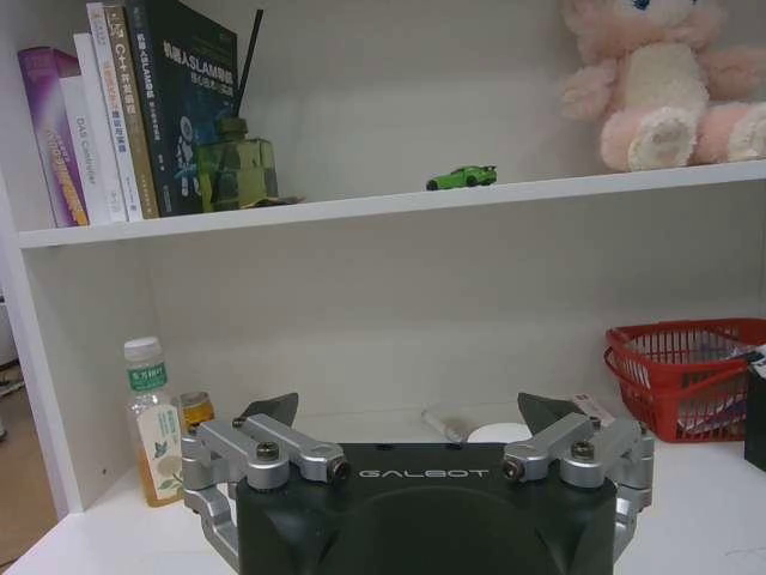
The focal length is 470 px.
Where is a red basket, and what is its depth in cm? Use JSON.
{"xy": [687, 392], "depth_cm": 57.0}
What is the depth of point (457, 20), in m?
0.67
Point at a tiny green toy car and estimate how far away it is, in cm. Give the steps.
Pixel: (469, 176)
Edge pixels: (430, 180), (496, 173)
Size in the image = √((496 - 430)² + (180 - 173)²) = 66 px
True size ≈ 7.4 cm
Depth = focal length × true size / size in the image = 470 × 7.4 / 66 = 52.7 cm
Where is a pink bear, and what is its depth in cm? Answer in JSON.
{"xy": [650, 83], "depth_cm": 54.9}
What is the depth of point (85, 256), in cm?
62.1
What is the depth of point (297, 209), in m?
0.49
